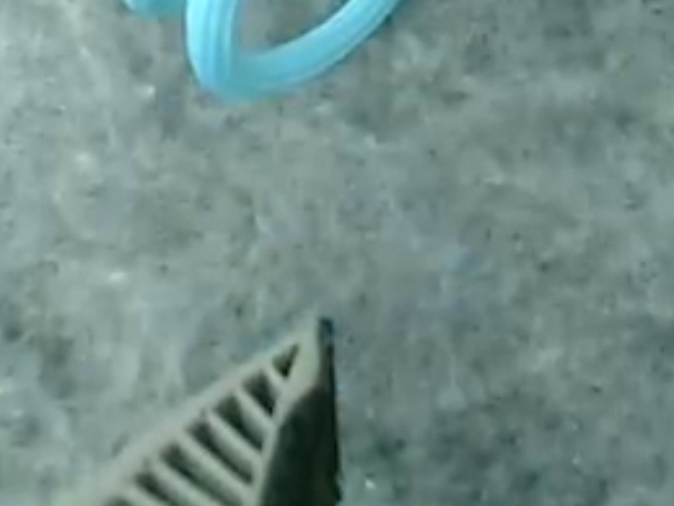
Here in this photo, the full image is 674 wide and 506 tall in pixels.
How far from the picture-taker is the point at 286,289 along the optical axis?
0.553 feet

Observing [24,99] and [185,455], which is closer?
[185,455]

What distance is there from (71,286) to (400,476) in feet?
0.175

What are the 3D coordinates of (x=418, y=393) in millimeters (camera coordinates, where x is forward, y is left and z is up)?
(165, -12, -20)

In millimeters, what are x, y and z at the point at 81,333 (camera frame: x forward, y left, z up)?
(169, 35, -11)

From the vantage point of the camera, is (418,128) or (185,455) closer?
(185,455)

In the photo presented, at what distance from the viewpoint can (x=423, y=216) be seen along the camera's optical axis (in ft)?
0.555

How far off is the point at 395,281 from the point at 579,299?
0.027 metres

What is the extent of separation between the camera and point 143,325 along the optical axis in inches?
6.64

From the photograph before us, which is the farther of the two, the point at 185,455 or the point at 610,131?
the point at 610,131

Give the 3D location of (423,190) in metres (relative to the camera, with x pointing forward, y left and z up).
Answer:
(0.170, -0.013, 0.009)

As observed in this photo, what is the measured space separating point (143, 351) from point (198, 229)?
0.061 feet

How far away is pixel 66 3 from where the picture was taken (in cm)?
17.7

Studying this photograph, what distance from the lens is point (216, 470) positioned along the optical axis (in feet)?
0.353

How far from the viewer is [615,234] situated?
6.59 inches

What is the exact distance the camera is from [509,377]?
0.541ft

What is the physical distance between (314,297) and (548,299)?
3.3 cm

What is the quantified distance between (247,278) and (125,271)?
0.056 feet

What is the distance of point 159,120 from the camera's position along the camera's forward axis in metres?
0.173

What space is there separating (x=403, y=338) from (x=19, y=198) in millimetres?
58

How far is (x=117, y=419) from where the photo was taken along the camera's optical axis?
0.546 ft
